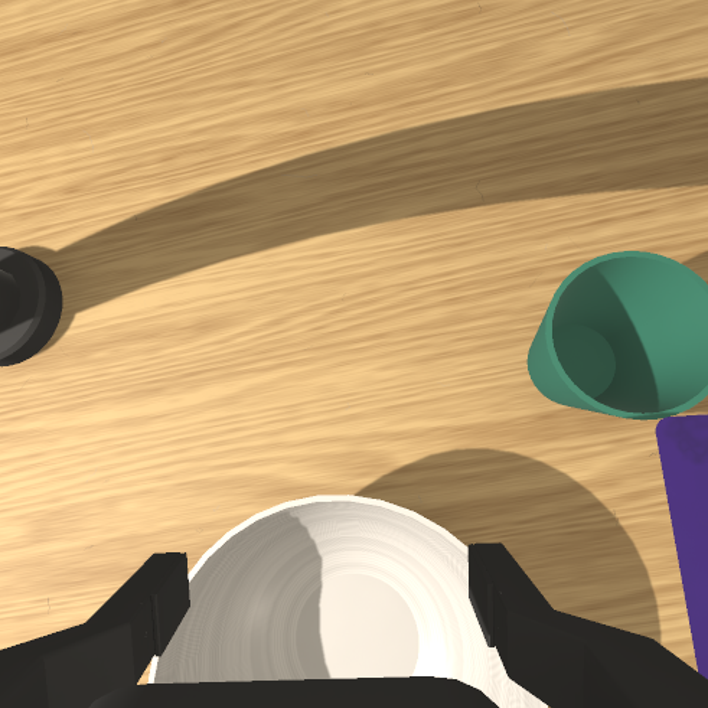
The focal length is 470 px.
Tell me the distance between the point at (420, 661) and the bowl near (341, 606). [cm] 5.7 cm
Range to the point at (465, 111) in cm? 35.2 cm
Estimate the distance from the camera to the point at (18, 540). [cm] 33.7 cm
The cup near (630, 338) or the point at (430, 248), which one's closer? the cup near (630, 338)
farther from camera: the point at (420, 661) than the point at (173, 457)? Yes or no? no
